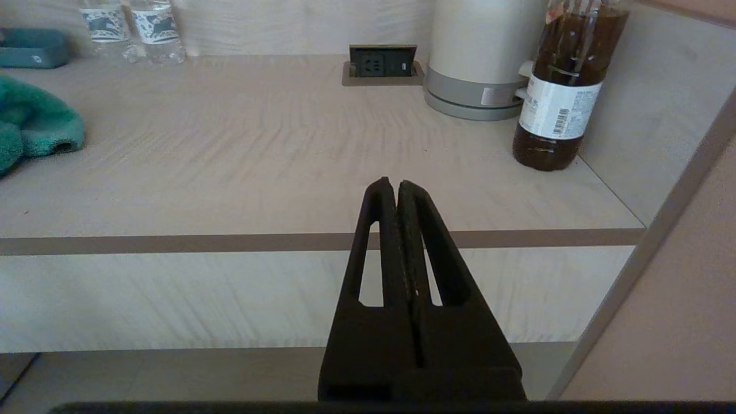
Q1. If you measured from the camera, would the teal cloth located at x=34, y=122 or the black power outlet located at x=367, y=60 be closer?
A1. teal cloth

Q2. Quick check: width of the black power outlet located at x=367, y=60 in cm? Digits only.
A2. 5.2

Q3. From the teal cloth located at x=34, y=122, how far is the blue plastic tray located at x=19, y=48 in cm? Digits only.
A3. 38.3

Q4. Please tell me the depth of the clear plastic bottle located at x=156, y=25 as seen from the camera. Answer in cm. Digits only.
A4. 61.5

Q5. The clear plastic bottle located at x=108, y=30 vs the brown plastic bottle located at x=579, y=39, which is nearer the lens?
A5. brown plastic bottle

